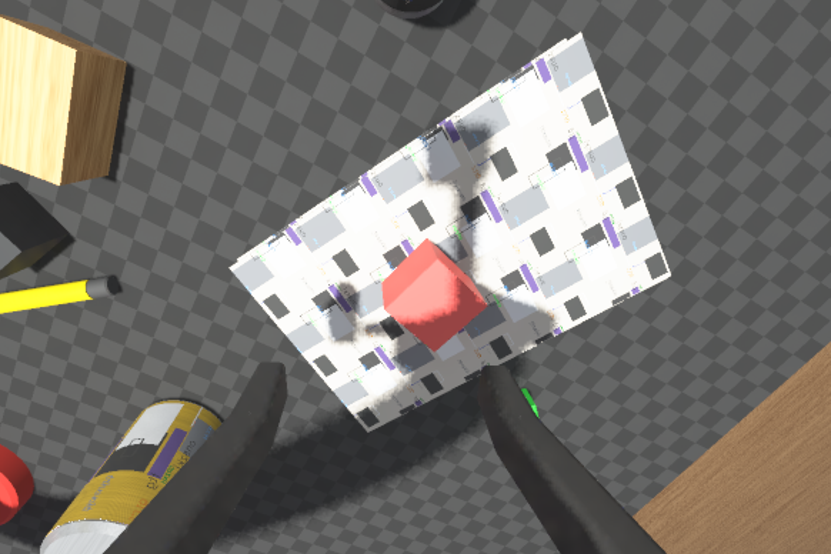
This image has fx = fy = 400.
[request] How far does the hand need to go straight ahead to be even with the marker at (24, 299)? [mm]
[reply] 120 millimeters
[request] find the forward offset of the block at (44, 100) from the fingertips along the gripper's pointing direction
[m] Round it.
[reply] 0.10 meters
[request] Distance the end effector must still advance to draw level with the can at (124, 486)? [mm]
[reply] 47 millimeters
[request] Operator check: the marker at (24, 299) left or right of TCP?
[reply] left
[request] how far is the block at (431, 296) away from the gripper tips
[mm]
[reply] 84 millimeters
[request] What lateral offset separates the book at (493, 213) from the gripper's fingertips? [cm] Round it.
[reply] right by 7 centimeters
